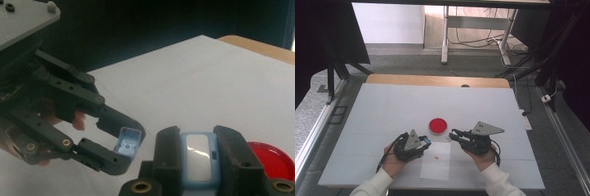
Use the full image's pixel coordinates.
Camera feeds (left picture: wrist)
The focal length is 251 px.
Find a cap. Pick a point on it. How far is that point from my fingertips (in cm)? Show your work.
Where the fingertips would meet: pixel (194, 148), depth ≈ 11.2 cm
Cap: pixel (127, 143), depth ≈ 19.3 cm
Forward = object depth − fingertip depth = 19.3 − 11.2 = 8.1 cm
Right of the fingertips ≈ -4.5 cm
Down from the fingertips ≈ 0.1 cm
Total distance = √(forward² + right² + down²) = √(8.1² + (-4.5)² + 0.1²) = 9.3 cm
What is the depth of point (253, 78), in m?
0.420
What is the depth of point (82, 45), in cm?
116.0
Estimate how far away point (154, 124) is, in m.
0.348
